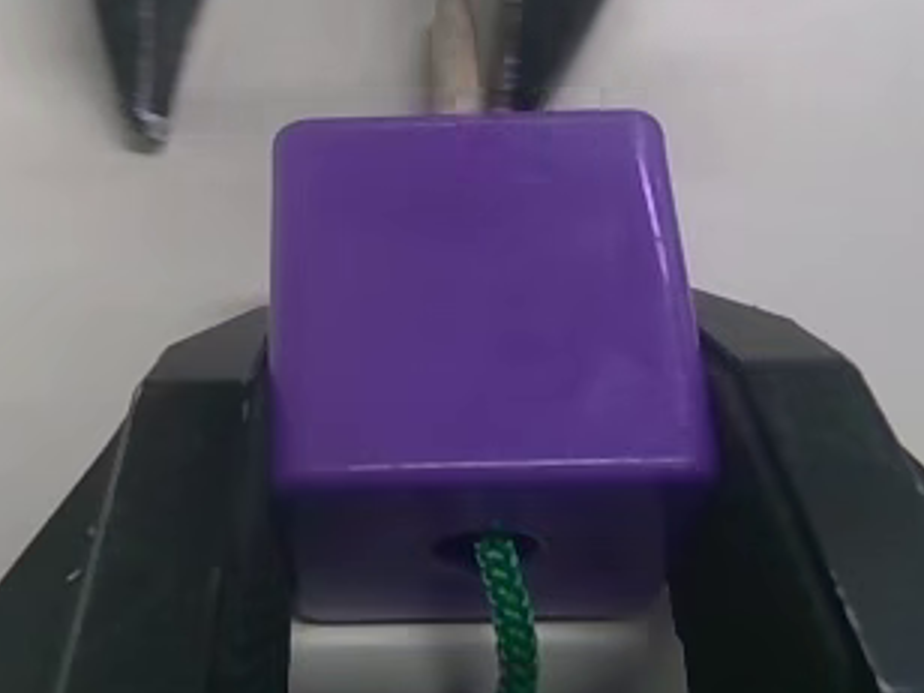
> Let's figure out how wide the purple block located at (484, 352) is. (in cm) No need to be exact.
3
